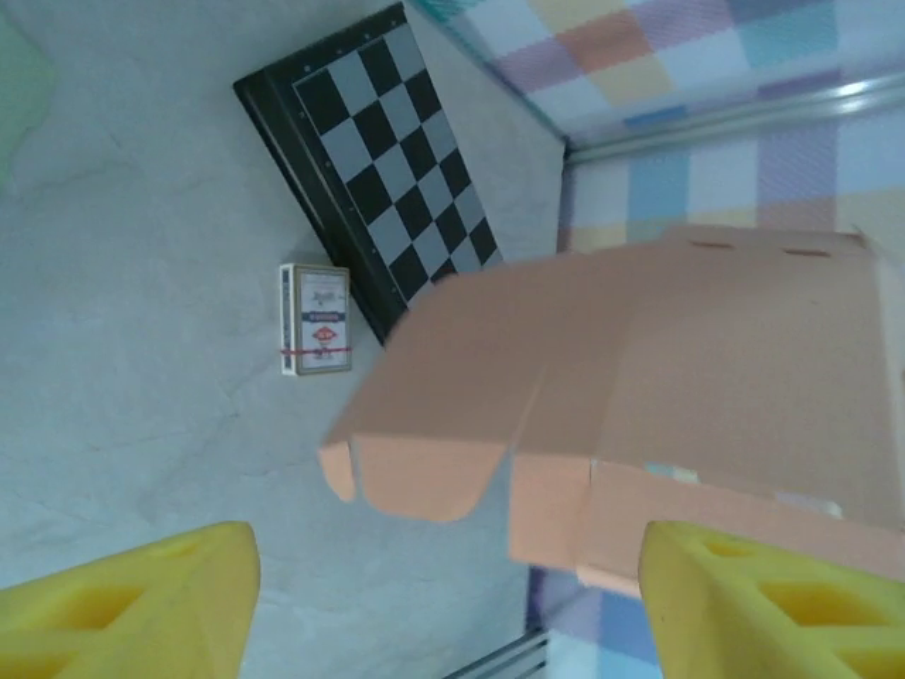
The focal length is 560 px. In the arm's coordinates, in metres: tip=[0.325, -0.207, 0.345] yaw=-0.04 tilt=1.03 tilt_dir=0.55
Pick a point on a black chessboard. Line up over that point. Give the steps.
Black chessboard: pixel (347, 113)
Spot straight below the gripper: left of the picture
Error right in the picture ≈ 0.233 m
Error up in the picture ≈ 0.232 m
Picture right, in the arm's axes = (cos(yaw), sin(yaw)) = (cos(-0.04), sin(-0.04)) = (0.999, -0.040)
Picture up, in the arm's axes = (-sin(yaw), cos(yaw)) = (0.040, 0.999)
Move = error right * picture right + error up * picture up = 0.233 * (0.999, -0.040) + 0.232 * (0.040, 0.999) = (0.242, 0.222) m
Target = tip + move = (0.325, -0.207) + (0.242, 0.222) = (0.567, 0.015) m
Distance to move = sqrt(0.242^2 + 0.222^2) = 0.328 m
Lined up before moving (within 0.02 m)? 0.328 >= 0.02, so no
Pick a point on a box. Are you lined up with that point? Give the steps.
Box: pixel (313, 290)
Spot straight below the gripper: left of the picture
Error right in the picture ≈ 0.223 m
Error up in the picture ≈ 0.091 m
Picture right, in the arm's axes = (cos(yaw), sin(yaw)) = (cos(-0.04), sin(-0.04)) = (0.999, -0.040)
Picture up, in the arm's axes = (-sin(yaw), cos(yaw)) = (0.040, 0.999)
Move = error right * picture right + error up * picture up = 0.223 * (0.999, -0.040) + 0.091 * (0.040, 0.999) = (0.226, 0.082) m
Target = tip + move = (0.325, -0.207) + (0.226, 0.082) = (0.551, -0.125) m
Distance to move = sqrt(0.226^2 + 0.082^2) = 0.240 m
Lined up (within 0.02 m)? 0.240 >= 0.02, so no
